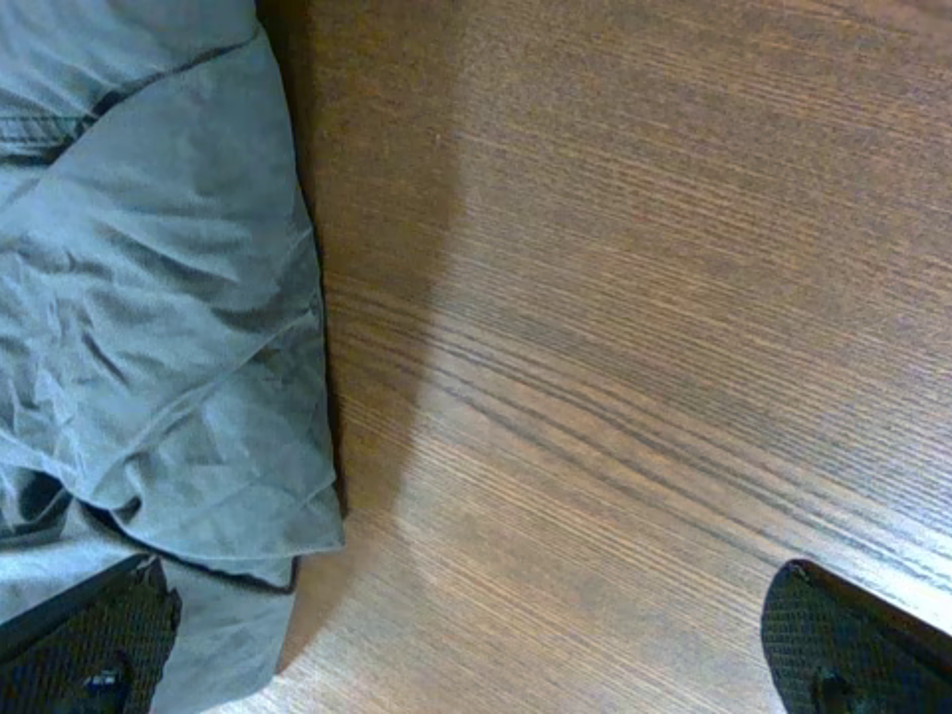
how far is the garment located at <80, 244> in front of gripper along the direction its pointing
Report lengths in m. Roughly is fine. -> approximately 0.17 m
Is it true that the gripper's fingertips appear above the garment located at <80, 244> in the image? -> no
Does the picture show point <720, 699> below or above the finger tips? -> below
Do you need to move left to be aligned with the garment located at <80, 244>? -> yes
